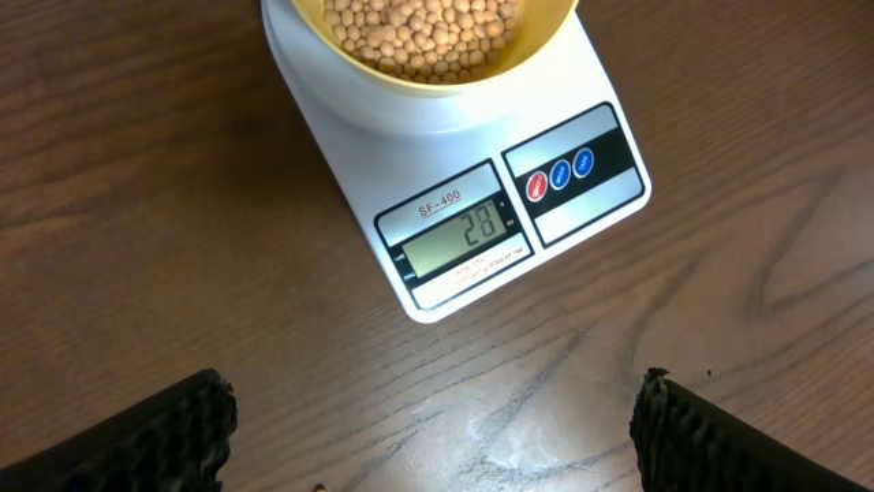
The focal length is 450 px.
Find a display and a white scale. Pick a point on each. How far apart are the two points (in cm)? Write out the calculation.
Display: at (474, 227), depth ~ 22.7 cm
White scale: at (486, 175), depth ~ 22.6 cm
Difference across the image ~ 2.7 cm
Depth difference = 22.7 - 22.6 = 0.1 cm
Total distance = sqrt(difference across the image**2 + depth difference**2) = sqrt(2.7**2 + 0.1**2) = 2.7 cm
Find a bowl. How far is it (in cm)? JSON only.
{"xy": [538, 34], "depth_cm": 17.9}
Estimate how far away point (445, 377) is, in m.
0.24
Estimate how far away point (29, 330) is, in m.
0.21
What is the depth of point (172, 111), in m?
0.23
